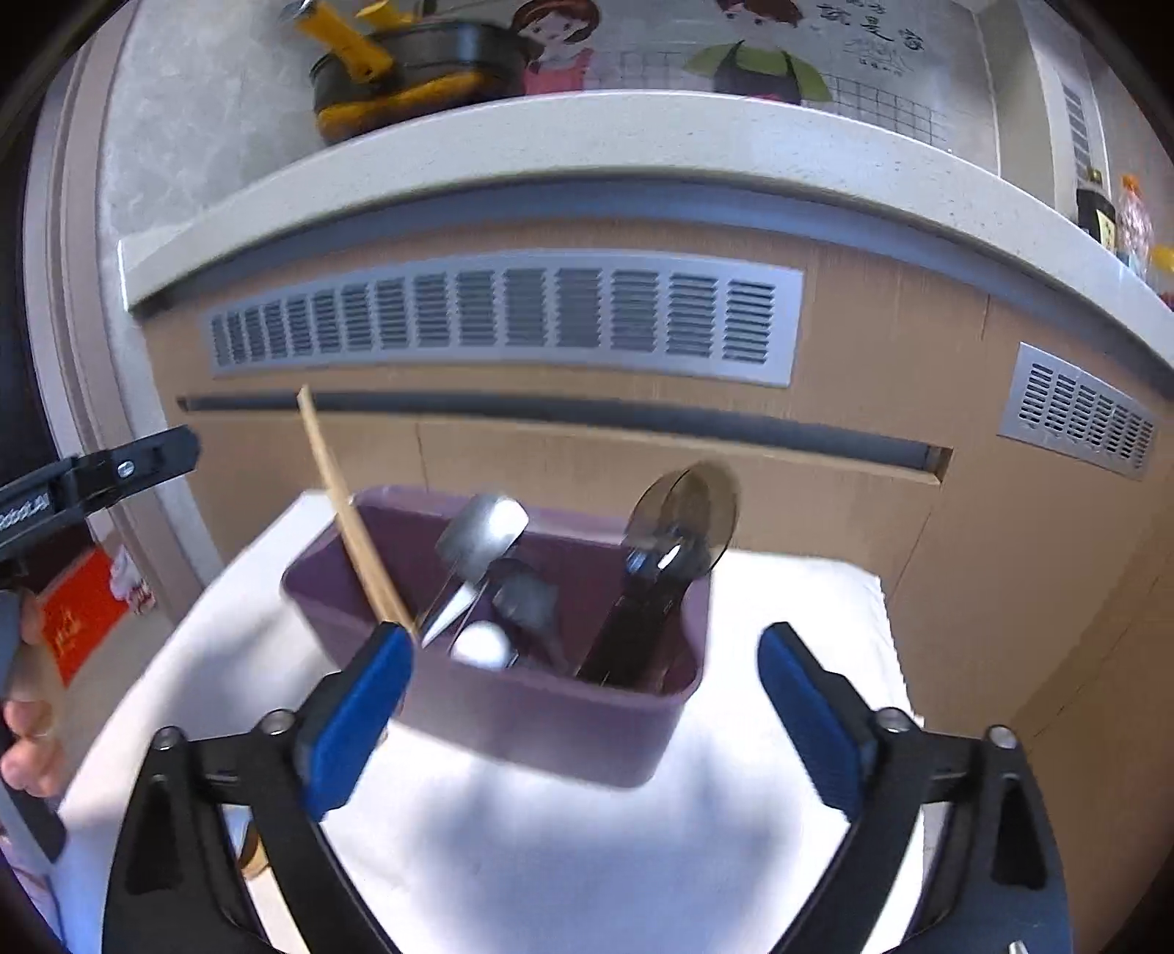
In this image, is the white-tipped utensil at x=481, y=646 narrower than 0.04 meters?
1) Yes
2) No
1
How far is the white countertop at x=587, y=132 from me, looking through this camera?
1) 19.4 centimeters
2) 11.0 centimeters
1
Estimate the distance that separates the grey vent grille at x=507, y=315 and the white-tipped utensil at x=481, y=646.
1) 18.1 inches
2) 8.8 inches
2
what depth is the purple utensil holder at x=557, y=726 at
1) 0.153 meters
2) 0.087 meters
1
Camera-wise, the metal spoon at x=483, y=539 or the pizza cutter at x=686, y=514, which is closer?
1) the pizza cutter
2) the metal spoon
1
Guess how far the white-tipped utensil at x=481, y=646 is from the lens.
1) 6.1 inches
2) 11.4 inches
1
